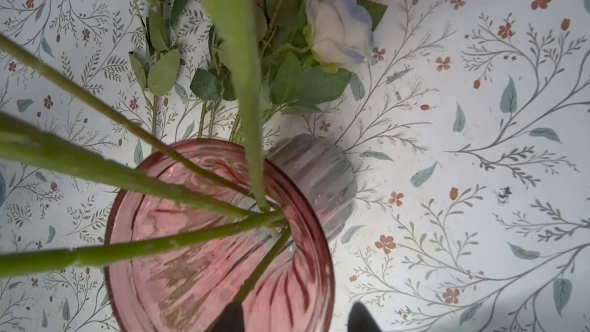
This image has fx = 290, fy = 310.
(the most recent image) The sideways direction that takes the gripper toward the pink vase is left.
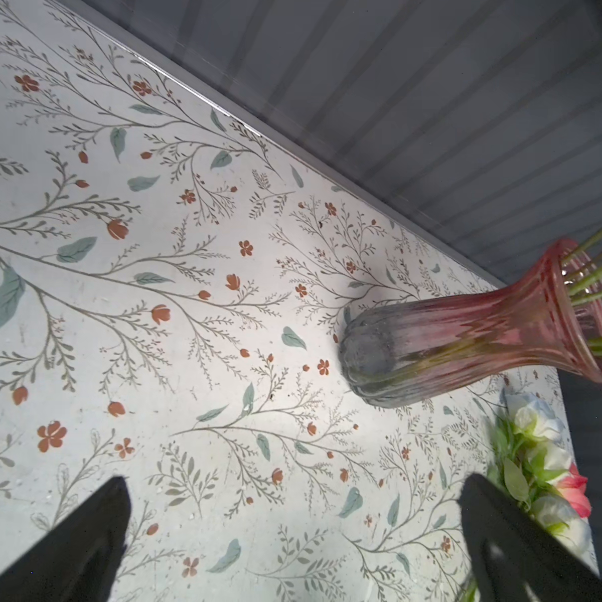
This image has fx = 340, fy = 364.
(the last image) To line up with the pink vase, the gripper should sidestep right.
